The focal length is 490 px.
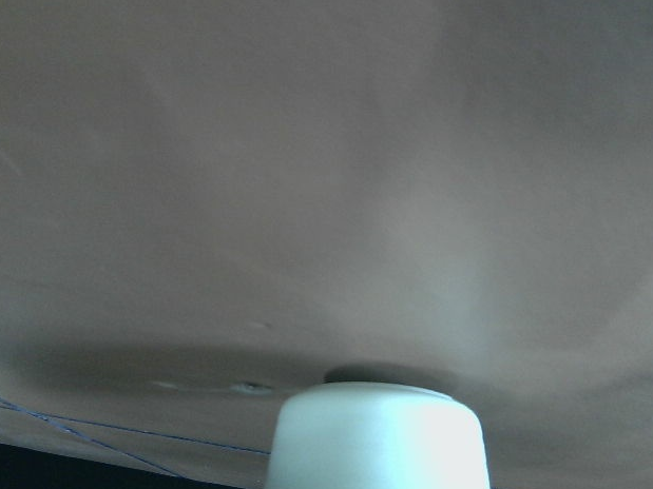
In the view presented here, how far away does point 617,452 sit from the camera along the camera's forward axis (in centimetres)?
17.6

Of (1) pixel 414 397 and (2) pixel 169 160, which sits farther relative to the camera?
(1) pixel 414 397

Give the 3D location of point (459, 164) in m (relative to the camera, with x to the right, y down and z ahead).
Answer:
(0.017, -0.010, 0.061)

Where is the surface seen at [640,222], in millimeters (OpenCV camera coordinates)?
(42, -3, 65)

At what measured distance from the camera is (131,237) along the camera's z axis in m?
0.093

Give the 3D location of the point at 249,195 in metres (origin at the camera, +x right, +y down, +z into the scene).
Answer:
(-0.012, -0.007, 0.074)

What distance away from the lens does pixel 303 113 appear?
0.058 meters

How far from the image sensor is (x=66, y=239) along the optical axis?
0.098 meters

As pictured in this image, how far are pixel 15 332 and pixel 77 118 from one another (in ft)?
0.432

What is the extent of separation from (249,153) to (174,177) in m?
0.015

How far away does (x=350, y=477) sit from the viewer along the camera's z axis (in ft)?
0.357

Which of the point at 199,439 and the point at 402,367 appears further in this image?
the point at 199,439

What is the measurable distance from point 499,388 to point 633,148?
95 millimetres

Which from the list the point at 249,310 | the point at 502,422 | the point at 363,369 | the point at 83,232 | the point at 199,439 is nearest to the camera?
the point at 83,232

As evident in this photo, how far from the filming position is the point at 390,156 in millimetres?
62

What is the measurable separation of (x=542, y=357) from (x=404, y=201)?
64 mm

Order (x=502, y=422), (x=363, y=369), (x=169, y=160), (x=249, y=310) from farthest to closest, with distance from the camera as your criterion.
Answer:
(x=502, y=422) → (x=363, y=369) → (x=249, y=310) → (x=169, y=160)

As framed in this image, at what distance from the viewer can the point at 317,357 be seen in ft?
0.449

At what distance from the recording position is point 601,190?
0.200 ft

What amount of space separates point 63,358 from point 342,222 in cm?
15.8

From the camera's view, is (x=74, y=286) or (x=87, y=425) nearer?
(x=74, y=286)

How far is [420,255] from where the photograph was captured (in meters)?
0.081

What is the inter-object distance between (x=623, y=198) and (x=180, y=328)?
0.109 meters
